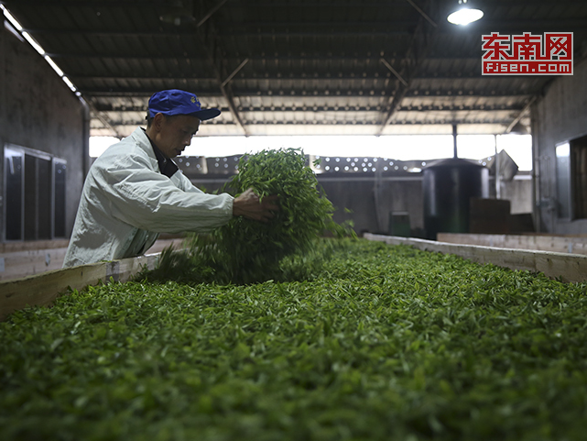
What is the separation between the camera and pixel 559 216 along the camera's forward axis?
403 inches

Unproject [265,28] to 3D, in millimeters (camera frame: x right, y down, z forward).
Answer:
(-617, -4245, 9809)

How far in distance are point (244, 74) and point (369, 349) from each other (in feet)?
35.8

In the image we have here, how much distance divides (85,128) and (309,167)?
11698 millimetres

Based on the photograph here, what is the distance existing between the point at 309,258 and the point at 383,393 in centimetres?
182

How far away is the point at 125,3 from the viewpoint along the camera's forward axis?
8847mm

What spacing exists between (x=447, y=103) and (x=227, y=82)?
244 inches

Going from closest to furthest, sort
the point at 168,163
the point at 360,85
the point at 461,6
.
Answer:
1. the point at 168,163
2. the point at 461,6
3. the point at 360,85

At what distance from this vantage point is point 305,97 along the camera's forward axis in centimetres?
1206

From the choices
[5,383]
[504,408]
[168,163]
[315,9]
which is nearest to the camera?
[504,408]

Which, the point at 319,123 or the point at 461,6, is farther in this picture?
the point at 319,123

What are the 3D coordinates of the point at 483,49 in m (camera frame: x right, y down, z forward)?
(4.02, -3.61, 9.02)

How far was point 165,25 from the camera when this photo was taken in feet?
31.4

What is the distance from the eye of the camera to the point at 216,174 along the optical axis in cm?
1323

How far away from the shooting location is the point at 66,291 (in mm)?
2012

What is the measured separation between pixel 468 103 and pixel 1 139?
11.4 m

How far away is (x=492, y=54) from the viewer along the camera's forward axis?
9.26m

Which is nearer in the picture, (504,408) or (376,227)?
(504,408)

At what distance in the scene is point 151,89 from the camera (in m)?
11.8

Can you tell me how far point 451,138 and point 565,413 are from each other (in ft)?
46.9

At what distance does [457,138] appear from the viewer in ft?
46.9

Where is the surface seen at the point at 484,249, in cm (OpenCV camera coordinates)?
(144, 22, 321)
